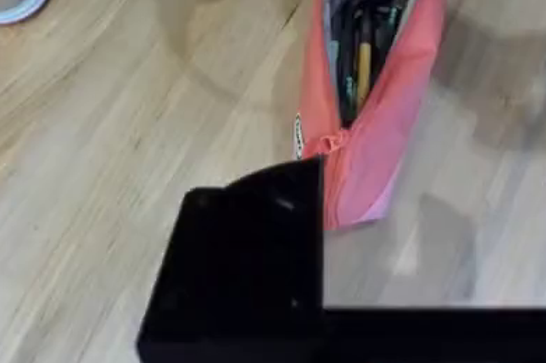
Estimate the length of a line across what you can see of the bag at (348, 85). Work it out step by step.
Physical size ~ 8.8 cm
Edge pixels: (303, 77), (420, 99)
Size in pixels = sqrt((420 - 303)**2 + (99 - 77)**2) = 119 px
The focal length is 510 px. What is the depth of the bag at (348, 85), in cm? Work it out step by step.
Distance from the camera = focal length * physical size / size in pixels = 510 * 8.8 / 119 = 37.7 cm
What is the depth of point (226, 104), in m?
0.442
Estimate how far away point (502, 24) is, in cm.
47.9
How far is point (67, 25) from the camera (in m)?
0.452
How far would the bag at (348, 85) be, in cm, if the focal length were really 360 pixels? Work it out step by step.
Distance from the camera = focal length * physical size / size in pixels = 360 * 8.8 / 119 = 26.6 cm
